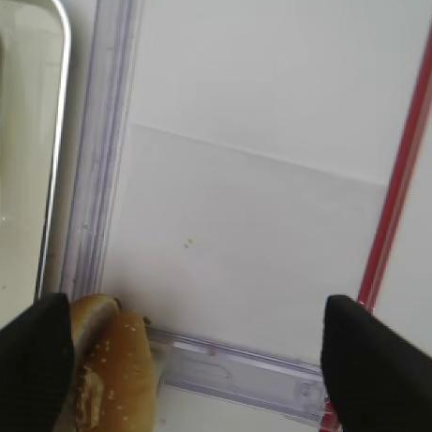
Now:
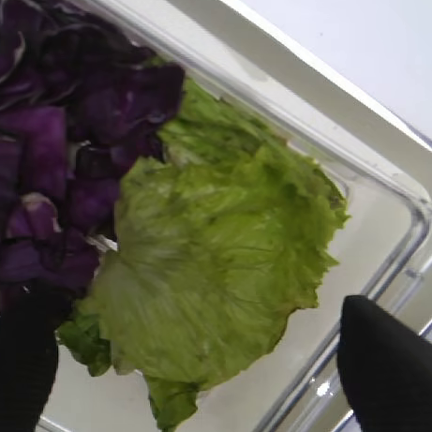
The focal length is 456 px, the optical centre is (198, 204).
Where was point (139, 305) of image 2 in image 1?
out of view
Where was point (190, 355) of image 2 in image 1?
out of view
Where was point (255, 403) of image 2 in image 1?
[29, 214]
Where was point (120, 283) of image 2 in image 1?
out of view
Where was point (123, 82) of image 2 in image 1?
out of view
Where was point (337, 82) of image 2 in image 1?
out of view
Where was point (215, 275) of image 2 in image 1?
out of view
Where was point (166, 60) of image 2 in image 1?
out of view
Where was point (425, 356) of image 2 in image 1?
on the gripper
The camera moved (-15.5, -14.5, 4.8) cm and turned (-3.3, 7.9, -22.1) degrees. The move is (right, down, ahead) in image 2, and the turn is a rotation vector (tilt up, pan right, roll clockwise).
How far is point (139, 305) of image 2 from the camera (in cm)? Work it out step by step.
Match in image 1: out of view, so can't triangulate
Depth ≈ 15.7 cm
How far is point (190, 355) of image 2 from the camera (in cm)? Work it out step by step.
Match in image 1: out of view, so can't triangulate
Depth ≈ 16.5 cm
